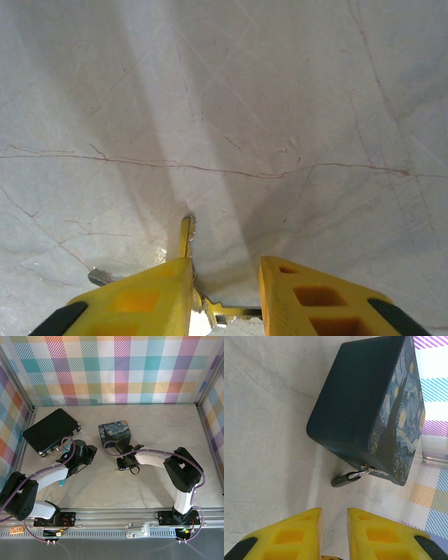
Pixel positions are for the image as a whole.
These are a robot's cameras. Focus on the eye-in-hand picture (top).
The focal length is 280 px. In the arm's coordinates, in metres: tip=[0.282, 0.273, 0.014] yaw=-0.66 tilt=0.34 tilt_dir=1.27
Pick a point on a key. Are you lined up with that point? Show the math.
Key: at (185, 234)
Where the gripper would land: (226, 268)
Gap right in the picture ≈ -0.014 m
Gap up in the picture ≈ 0.012 m
Picture right, in the arm's axes = (cos(yaw), sin(yaw)) = (cos(-0.66), sin(-0.66)) = (0.790, -0.613)
Picture up, in the arm's axes = (-sin(yaw), cos(yaw)) = (0.613, 0.790)
Move = gap right × picture right + gap up × picture up = -0.014 × (0.790, -0.613) + 0.012 × (0.613, 0.790) = (-0.004, 0.018) m
Goal = tip + move = (0.282, 0.273) + (-0.004, 0.018) = (0.278, 0.291) m
Length of the move = √((-0.004)² + 0.018²) = 0.018 m
Lined up (within 0.02 m)? 0.018 < 0.02, so yes
